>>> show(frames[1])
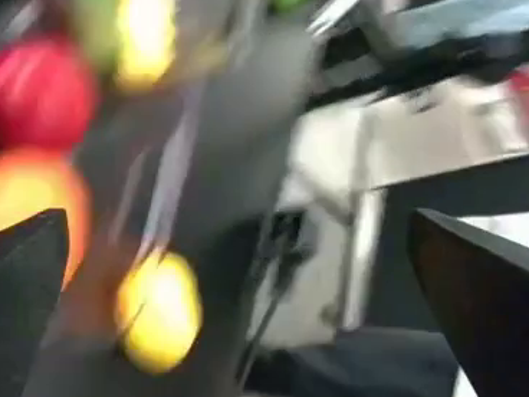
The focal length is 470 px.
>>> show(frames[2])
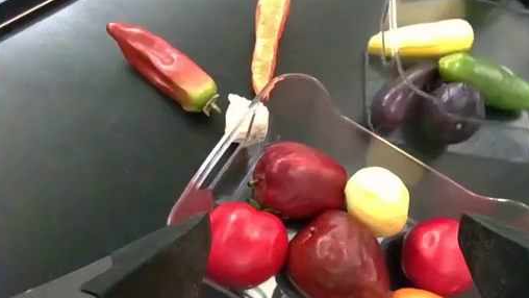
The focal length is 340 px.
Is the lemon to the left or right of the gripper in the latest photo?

right

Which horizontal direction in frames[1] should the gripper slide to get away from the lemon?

right

